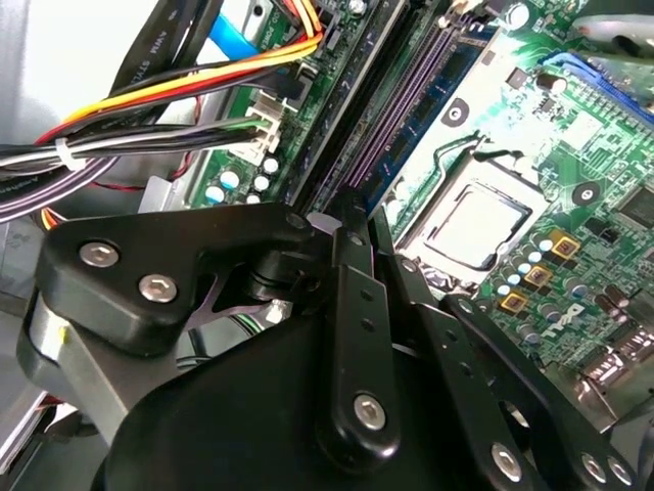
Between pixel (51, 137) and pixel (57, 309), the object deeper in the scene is pixel (51, 137).
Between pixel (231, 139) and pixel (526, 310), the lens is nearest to pixel (231, 139).
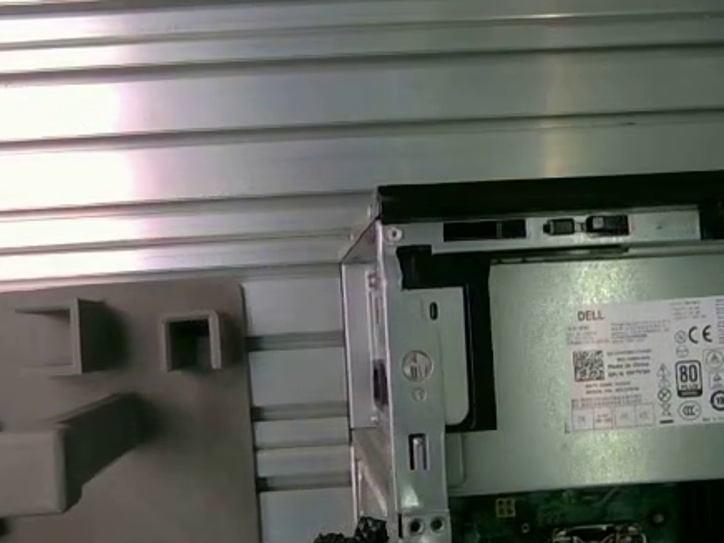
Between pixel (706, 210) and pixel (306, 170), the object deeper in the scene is pixel (306, 170).
